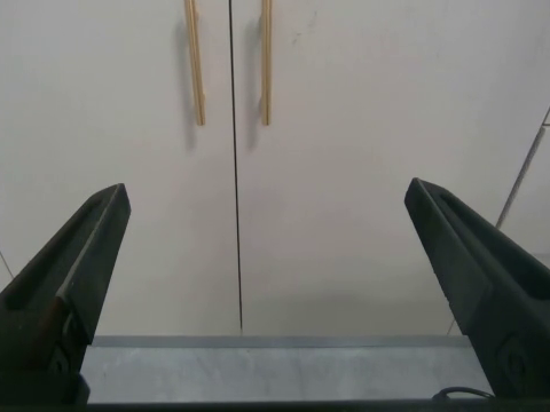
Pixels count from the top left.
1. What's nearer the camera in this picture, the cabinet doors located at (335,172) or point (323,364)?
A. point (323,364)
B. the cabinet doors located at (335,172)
B.
